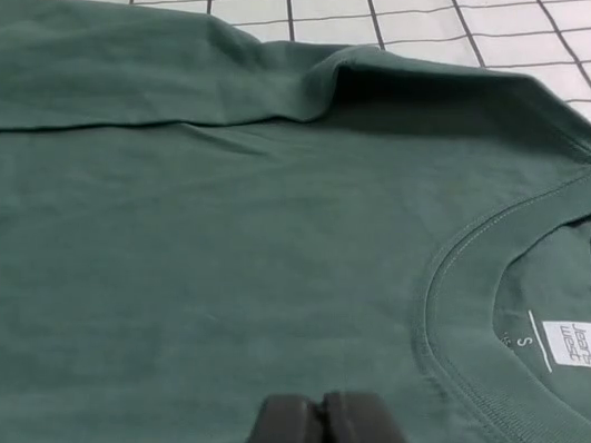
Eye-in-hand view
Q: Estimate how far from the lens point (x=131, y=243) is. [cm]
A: 39.3 centimetres or so.
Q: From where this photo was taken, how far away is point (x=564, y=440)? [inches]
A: 11.7 inches.
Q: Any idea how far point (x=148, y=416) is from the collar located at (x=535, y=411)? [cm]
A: Straight line: 11.9 centimetres.
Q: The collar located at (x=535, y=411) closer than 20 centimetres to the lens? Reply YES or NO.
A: NO.
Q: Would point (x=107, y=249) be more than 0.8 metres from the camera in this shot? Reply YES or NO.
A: NO.
